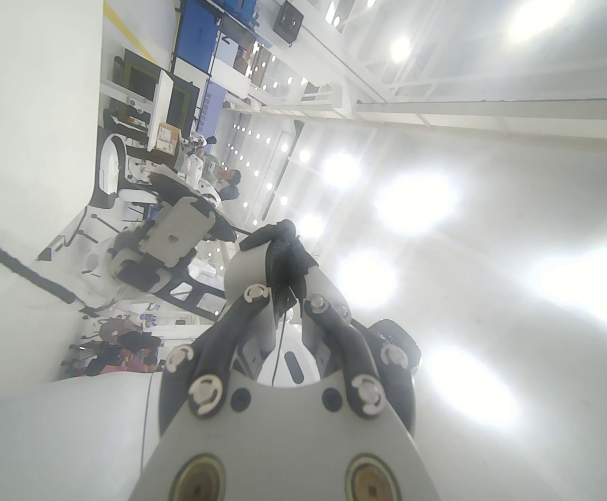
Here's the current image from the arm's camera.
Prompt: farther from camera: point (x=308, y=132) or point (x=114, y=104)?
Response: point (x=308, y=132)

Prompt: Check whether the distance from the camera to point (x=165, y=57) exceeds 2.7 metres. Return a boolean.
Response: true

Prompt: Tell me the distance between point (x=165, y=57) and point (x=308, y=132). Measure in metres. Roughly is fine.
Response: about 3.6 metres

